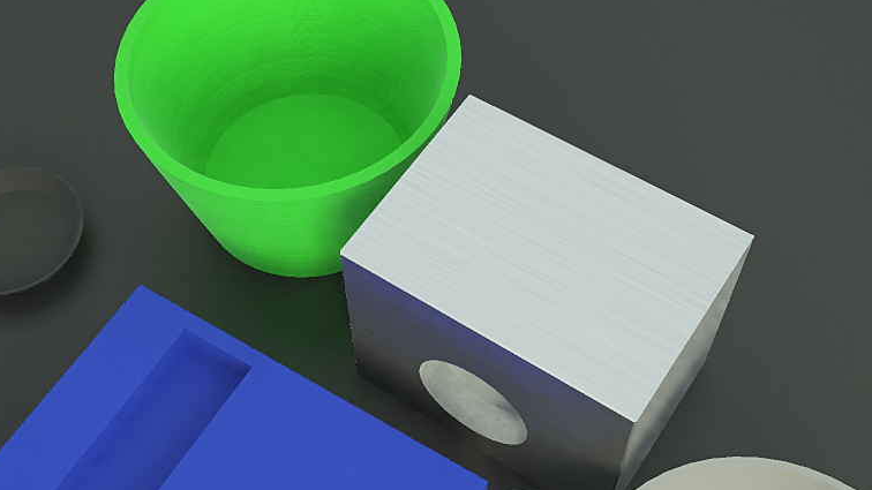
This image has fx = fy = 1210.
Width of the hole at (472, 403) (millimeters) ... 37
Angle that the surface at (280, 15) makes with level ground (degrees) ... 77
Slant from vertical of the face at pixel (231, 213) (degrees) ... 12
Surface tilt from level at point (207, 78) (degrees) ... 77
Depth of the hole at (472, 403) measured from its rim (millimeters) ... 11
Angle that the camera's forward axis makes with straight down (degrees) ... 33
